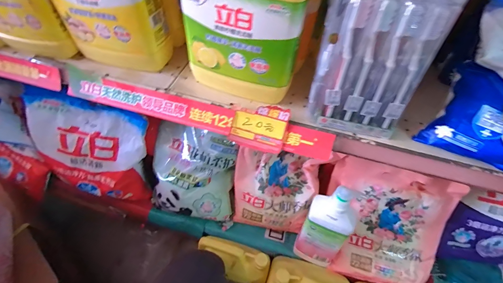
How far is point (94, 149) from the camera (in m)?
0.608
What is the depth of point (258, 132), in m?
0.426
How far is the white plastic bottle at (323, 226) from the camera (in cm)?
57.6
